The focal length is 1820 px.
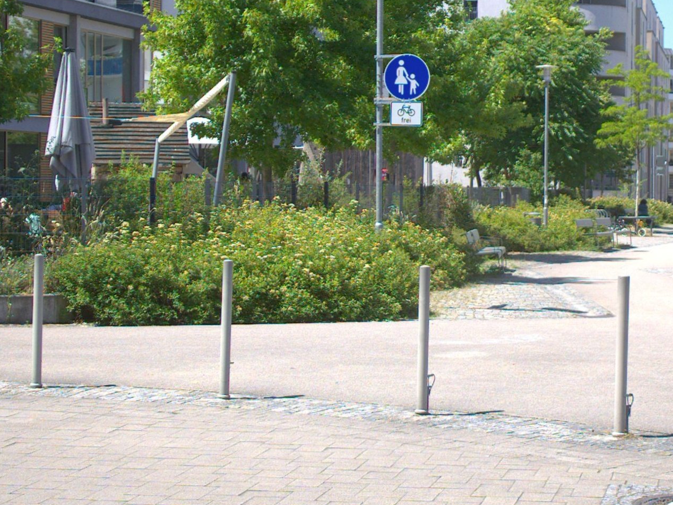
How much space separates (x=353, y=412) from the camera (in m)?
12.3

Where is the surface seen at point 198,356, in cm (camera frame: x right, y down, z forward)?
(-116, 87, 1541)

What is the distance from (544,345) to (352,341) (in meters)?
1.81

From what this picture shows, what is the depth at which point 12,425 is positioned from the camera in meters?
11.5

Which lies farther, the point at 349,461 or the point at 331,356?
the point at 331,356

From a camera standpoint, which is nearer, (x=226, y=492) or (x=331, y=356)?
(x=226, y=492)

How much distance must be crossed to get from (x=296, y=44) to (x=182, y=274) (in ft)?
35.9

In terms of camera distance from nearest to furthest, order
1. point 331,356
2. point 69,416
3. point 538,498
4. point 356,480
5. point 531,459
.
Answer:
point 538,498, point 356,480, point 531,459, point 69,416, point 331,356

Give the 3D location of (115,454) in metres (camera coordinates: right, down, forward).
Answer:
(-1.24, 1.13, 10.32)

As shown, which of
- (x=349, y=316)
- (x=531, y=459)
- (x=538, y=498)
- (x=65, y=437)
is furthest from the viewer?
(x=349, y=316)

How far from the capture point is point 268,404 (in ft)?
40.9

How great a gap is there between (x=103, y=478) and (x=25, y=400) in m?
3.38

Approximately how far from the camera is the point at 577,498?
351 inches

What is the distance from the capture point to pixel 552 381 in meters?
13.9

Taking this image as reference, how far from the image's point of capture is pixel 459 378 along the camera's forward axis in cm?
1409

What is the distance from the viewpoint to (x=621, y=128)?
60317 millimetres

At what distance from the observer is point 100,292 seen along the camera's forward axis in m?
19.5

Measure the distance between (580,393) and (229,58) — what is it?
18638mm

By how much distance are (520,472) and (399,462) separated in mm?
687

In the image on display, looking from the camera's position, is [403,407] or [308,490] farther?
[403,407]

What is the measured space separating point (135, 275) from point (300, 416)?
7.94 m

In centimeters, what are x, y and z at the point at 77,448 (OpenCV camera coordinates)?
(-150, 113, 1057)

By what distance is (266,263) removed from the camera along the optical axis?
20.6m
